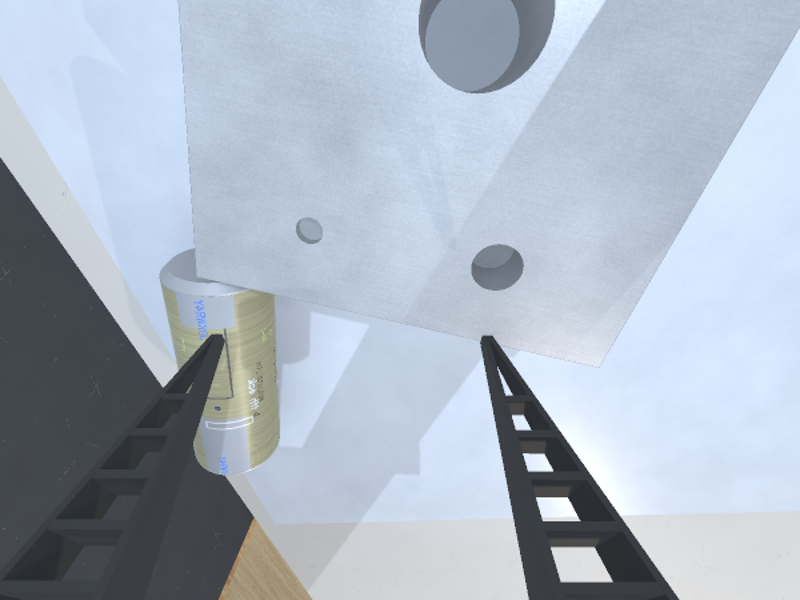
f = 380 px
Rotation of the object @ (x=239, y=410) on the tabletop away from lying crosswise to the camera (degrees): 83
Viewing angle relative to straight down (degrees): 30
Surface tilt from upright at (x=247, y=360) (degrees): 41
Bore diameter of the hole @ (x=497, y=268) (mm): 19
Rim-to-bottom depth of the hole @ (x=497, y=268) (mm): 21
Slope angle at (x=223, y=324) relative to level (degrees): 29
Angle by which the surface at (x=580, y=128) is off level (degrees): 0
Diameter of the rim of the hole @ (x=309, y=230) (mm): 11
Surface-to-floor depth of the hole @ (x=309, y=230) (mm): 4
